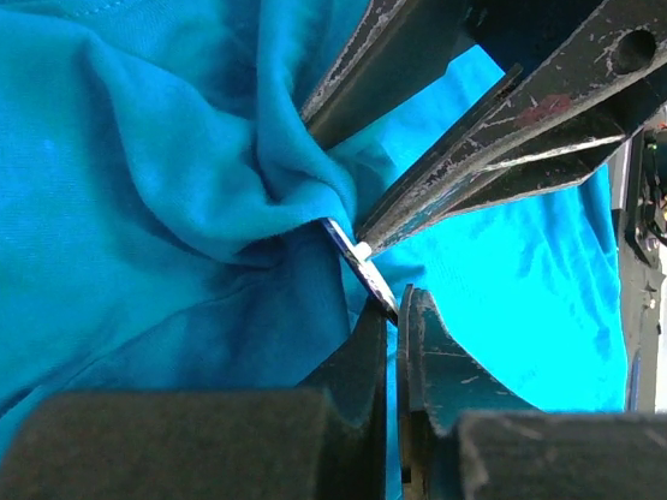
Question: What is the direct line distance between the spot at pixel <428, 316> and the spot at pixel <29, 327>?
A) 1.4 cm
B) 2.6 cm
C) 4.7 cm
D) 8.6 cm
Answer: D

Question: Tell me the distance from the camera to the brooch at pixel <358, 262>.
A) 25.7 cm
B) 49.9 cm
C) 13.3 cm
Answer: C

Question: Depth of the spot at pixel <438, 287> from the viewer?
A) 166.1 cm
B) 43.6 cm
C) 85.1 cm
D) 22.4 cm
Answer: D

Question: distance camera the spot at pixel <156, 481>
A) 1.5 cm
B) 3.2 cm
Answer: B

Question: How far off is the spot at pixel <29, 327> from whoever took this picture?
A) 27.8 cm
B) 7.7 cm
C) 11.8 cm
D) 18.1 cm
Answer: C

